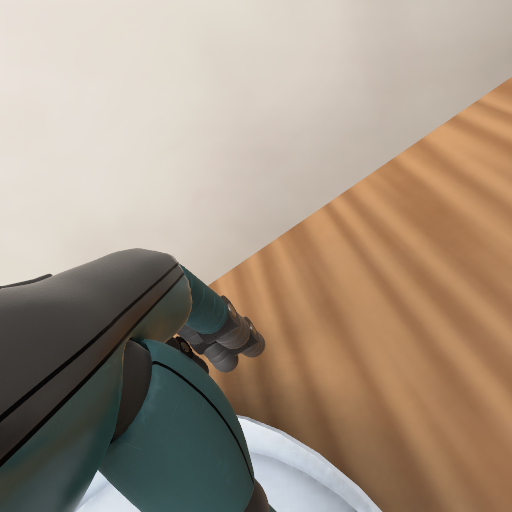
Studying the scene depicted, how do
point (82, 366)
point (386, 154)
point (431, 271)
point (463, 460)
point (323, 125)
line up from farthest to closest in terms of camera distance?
point (386, 154)
point (323, 125)
point (431, 271)
point (463, 460)
point (82, 366)

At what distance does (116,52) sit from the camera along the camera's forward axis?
628 mm

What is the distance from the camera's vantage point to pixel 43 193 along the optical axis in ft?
2.357

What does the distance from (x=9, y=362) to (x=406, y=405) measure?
16.3 cm

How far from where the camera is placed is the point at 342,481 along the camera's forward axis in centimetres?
13.9

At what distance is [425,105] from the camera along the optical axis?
79.6 centimetres

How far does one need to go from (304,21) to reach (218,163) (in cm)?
27.2

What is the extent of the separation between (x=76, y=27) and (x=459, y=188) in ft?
1.961

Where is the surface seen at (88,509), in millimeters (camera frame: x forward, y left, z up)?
(231, 94, -142)

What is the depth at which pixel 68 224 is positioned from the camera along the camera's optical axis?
0.760 metres

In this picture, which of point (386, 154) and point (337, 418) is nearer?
point (337, 418)

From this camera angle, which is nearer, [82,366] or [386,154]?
[82,366]

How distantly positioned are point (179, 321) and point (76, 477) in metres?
0.057

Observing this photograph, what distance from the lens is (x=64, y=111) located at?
0.656 meters

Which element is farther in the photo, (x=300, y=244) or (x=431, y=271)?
(x=300, y=244)

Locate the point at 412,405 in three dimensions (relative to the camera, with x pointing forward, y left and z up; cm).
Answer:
(17.7, -6.7, -6.4)

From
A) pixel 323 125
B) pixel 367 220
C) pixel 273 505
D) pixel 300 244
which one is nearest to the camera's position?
pixel 273 505

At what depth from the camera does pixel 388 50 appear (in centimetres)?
72.2

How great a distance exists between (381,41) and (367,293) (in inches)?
25.14

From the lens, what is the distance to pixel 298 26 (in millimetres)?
667

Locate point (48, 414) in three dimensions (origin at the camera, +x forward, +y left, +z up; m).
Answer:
(0.060, 0.030, -0.023)

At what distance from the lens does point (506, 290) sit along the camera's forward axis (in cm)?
18.7

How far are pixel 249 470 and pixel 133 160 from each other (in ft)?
2.281
